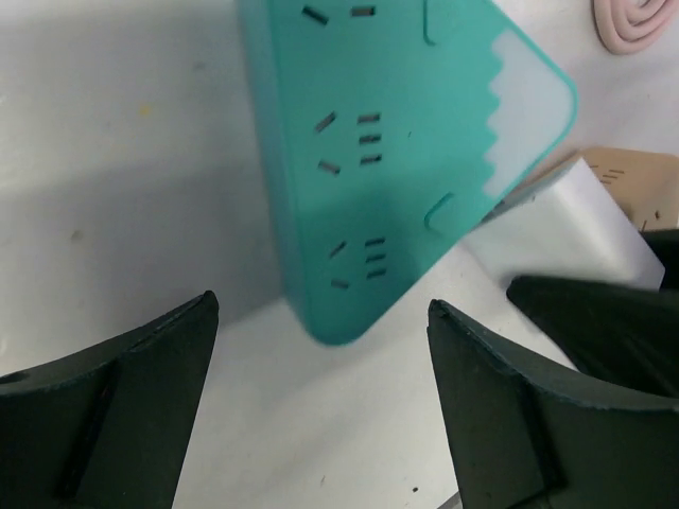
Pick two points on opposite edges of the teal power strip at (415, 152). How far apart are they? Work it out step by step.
Real size ~ 11.5 cm
Edge pixels: (267, 176), (569, 128)
Size in the image = sqrt((569 - 267)**2 + (176 - 128)**2) = 306 px
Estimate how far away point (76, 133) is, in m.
0.117
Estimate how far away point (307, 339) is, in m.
0.188
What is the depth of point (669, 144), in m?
0.324
